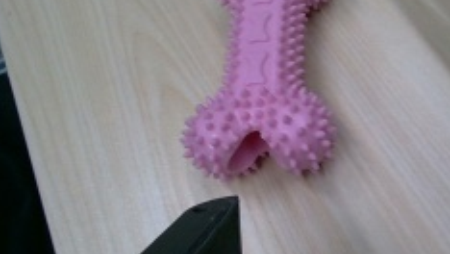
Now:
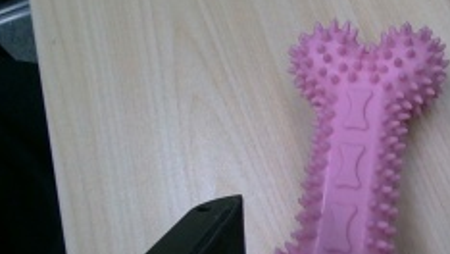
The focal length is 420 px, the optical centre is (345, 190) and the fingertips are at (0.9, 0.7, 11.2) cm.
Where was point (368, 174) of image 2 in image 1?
[274, 30]
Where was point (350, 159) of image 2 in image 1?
[259, 22]
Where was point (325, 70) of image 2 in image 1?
out of view
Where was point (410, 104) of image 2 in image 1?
out of view
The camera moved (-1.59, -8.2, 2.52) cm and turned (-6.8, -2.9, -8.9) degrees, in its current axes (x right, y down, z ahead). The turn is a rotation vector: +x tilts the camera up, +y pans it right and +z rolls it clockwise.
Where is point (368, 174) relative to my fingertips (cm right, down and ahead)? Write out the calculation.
In image 1: (274, 30)
Lens distortion: small
Without the rotation = (274, 30) rotated by (6.8, 2.9, 8.9) degrees = (323, -37)
Shift in y = -37 − 174 = -211 px
Pixels from centre = -37 − 190 = -227 px
Depth = (focal length × move down − pixels from centre × move ahead) ÷ shift = (420 × (-8.2) − (-227) × 2.52) ÷ (-211) = (-3444 − (-572.04)) ÷ (-211) = -2871.96 ÷ (-211) = 13.6 cm
Right of the camera = (x − centre x) × depth ÷ focal length = (368 − 345) × 13.6 ÷ 420 = 0.7 cm
Down from the camera = (y − centre y) × depth ÷ focal length = (174 − 190) × 13.6 ÷ 420 = -0.5 cm
From the fingertips = (right, down, depth) − fingertips = (0.7, -0.5, 13.6) − (0.9, 0.7, 11.2) = (-0.2, -1.2, 2.4) cm
Is that point where the fingertips would close? no
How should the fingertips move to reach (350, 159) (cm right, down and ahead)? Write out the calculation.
In image 1: (259, 22)
Lens distortion: small
Without the rotation = (259, 22) rotated by (6.8, 2.9, 8.9) degrees = (309, -48)
Shift in y = -48 − 159 = -207 px
Pixels from centre = -48 − 190 = -238 px
Depth = (focal length × move down − pixels from centre × move ahead) ÷ shift = (420 × (-8.2) − (-238) × 2.52) ÷ (-207) = (-3444 − (-599.76)) ÷ (-207) = -2844.24 ÷ (-207) = 13.7 cm
Right of the camera = (x − centre x) × depth ÷ focal length = (350 − 345) × 13.7 ÷ 420 = 0.2 cm
Down from the camera = (y − centre y) × depth ÷ focal length = (159 − 190) × 13.7 ÷ 420 = -1.0 cm
From the fingertips = (right, down, depth) − fingertips = (0.2, -1.0, 13.7) − (0.9, 0.7, 11.2) = (-0.7, -1.7, 2.5) cm
Is that point where the fingertips would close? no
